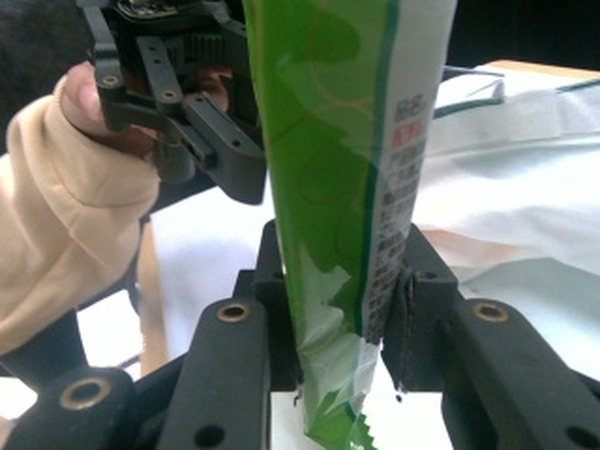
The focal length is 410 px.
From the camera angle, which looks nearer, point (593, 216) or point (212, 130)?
point (212, 130)

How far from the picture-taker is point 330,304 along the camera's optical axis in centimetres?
7.2

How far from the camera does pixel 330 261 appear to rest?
0.214ft

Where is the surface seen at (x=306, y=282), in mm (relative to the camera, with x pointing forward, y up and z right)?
(67, -9, 1)

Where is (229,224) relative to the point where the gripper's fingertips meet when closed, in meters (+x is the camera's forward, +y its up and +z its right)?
(0.325, 0.007, -0.085)

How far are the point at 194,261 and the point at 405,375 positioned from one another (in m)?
0.347

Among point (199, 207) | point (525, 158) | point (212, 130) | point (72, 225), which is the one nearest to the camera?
point (212, 130)

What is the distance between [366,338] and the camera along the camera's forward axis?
3.19 inches

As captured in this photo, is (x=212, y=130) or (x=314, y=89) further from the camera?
(x=212, y=130)

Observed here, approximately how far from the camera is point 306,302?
7.0cm

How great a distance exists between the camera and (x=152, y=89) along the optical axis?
0.510 ft

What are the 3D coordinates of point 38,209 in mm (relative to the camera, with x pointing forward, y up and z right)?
(272, 11, -175)

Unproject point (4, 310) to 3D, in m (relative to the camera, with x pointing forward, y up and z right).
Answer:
(0.323, -0.068, -0.235)

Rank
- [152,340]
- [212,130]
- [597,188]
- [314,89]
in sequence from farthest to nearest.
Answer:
[152,340]
[597,188]
[212,130]
[314,89]

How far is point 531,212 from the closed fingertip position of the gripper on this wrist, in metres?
0.137

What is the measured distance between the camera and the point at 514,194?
0.207 meters

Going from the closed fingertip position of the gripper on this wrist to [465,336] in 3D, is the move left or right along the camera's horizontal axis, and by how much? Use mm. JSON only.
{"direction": "right", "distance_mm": 17}

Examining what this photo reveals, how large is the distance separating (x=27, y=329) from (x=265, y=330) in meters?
0.352

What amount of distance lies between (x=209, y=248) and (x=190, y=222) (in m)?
0.069

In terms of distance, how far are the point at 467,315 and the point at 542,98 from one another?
17.3 cm

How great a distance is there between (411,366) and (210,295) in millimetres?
293

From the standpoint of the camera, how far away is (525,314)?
0.235m

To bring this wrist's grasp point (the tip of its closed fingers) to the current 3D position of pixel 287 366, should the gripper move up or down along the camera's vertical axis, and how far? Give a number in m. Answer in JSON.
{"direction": "down", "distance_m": 0.022}

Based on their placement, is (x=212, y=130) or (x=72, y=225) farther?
(x=72, y=225)

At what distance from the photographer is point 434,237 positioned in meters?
0.236

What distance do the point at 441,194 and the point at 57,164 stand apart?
0.231 metres

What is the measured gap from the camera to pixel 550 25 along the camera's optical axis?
123.3 cm
